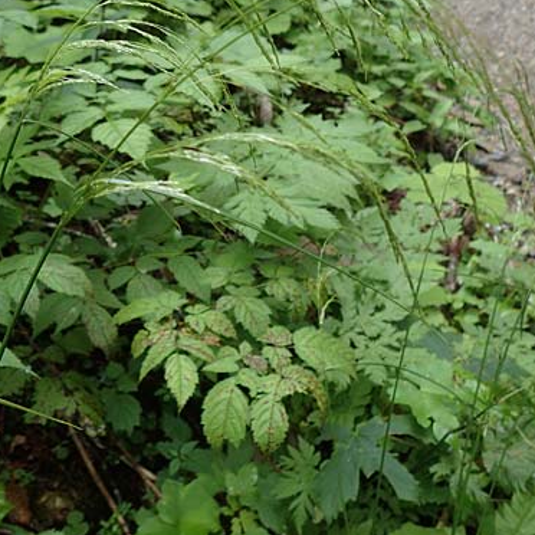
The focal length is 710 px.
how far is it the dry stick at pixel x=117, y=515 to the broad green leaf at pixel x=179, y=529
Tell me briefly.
I get 9.0cm.
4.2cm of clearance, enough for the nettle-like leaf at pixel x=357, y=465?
Nope
